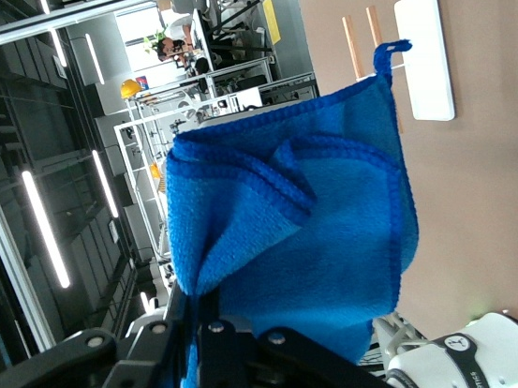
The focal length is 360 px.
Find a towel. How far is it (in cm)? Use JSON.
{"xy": [291, 214], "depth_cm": 13.5}
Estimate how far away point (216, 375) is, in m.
0.087
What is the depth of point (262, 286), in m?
0.150
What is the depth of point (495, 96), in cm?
57.8
